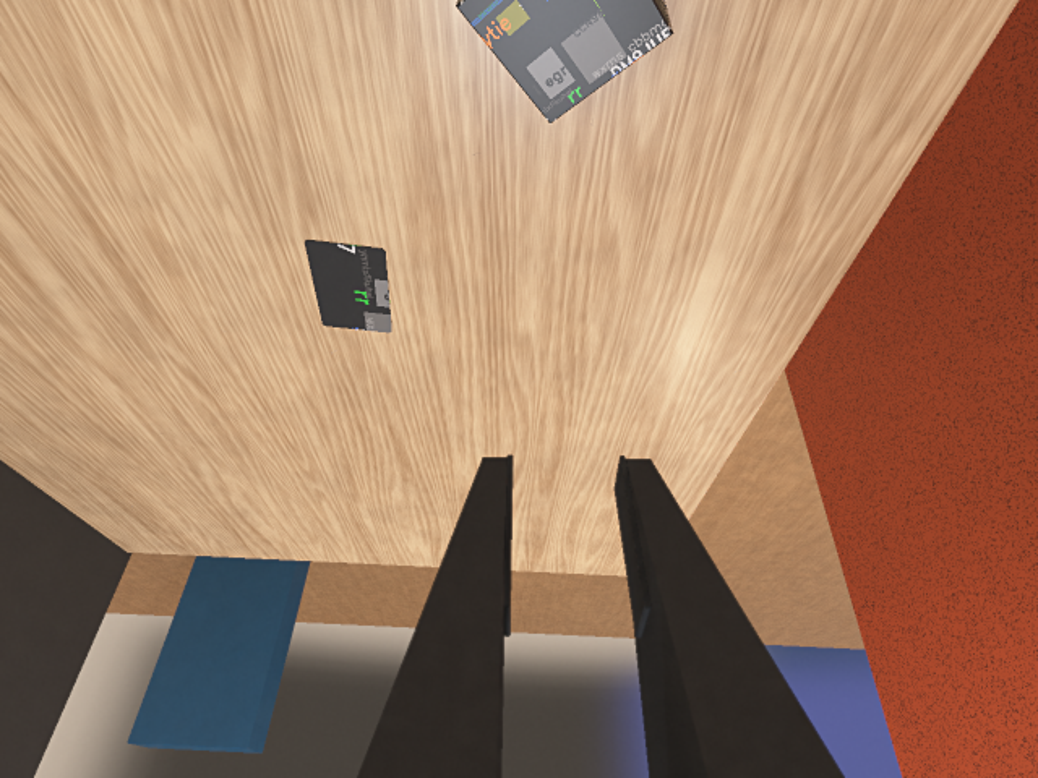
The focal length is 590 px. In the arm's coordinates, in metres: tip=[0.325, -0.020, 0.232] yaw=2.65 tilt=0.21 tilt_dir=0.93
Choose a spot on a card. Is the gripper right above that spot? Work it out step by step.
Card: at (351, 286)
Where the gripper would land: (560, 34)
Offset right in the image: about -0.140 m
Offset up in the image: about -0.190 m
Image right, in the arm's axes = (cos(yaw), sin(yaw)) = (cos(2.65), sin(2.65)) = (-0.882, 0.472)
Image up, in the arm's axes = (-sin(yaw), cos(yaw)) = (-0.472, -0.882)
Move = offset right * image right + offset up * image up = -0.140 * (-0.882, 0.472) + (-0.190) * (-0.472, -0.882) = (0.213, 0.102) m
New position = tip + move = (0.325, -0.020) + (0.213, 0.102) = (0.538, 0.082) m
Distance to move = sqrt(0.213^2 + 0.102^2) = 0.236 m
Lined up (within 0.02 m)? 0.236 >= 0.02, so no
